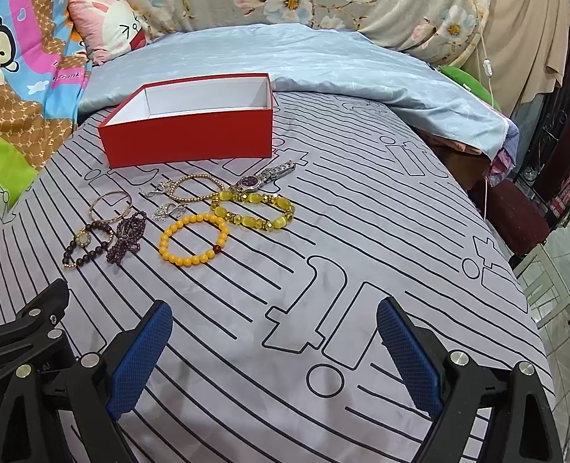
Operator: Does the spot at pixel <242, 311> lie farther from the camera than the spot at pixel <175, 356>? Answer in JSON.
Robot: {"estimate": true}
Operator: How far back from the lens is the spot at pixel <200, 130>, in cm? Answer in JSON.
Robot: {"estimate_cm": 30}
Operator: Hey, which is nearer the camera, the spot at pixel <104, 227> or the spot at pixel <252, 141>? Answer in JSON.
Robot: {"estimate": "spot at pixel <104, 227>"}
Operator: the depth at the spot at pixel <408, 425>, in cm? Answer in JSON.
Robot: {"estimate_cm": 14}
Operator: I want to know how far the spot at pixel <144, 272> is from the spot at pixel <408, 425>. Measure in cm. Answer in JSON.
Robot: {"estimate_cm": 25}
Operator: Tell me the distance between the spot at pixel <104, 227> and the spot at pixel <242, 311>. Measure in cm. Answer in JSON.
Robot: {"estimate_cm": 18}
